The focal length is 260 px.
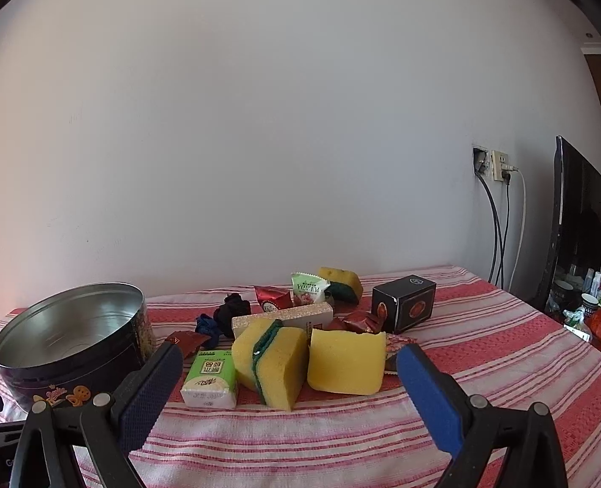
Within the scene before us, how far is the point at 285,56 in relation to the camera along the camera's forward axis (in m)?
0.41

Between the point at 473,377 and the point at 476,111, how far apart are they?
26.34 inches

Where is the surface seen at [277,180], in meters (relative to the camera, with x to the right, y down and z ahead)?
(-0.040, -0.117, 0.465)

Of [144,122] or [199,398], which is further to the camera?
[144,122]

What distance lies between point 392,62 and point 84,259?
0.79 meters

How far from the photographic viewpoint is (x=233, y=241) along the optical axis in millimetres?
472

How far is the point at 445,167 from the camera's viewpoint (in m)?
0.53

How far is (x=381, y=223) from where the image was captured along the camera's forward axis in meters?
0.53

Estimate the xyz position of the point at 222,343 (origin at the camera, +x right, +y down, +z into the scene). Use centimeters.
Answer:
(-10.2, 12.9, 31.2)

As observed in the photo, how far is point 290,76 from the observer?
0.42 metres

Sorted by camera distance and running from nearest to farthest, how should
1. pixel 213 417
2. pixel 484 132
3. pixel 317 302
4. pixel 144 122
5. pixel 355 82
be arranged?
pixel 213 417, pixel 317 302, pixel 144 122, pixel 355 82, pixel 484 132

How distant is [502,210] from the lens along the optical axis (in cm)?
59.9

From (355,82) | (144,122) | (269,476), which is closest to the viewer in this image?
(269,476)

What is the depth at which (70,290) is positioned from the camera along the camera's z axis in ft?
1.06

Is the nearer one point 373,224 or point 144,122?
point 144,122

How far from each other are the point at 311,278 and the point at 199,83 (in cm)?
40.6

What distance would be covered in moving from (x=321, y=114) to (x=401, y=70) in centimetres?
24.1

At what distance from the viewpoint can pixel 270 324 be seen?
0.26m

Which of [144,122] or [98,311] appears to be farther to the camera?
[144,122]

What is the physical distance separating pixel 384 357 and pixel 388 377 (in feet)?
0.17

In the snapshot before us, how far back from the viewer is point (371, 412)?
7.46 inches

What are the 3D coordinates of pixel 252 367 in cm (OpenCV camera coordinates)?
(-4.4, 11.3, 21.6)

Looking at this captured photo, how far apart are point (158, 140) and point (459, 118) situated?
681 millimetres
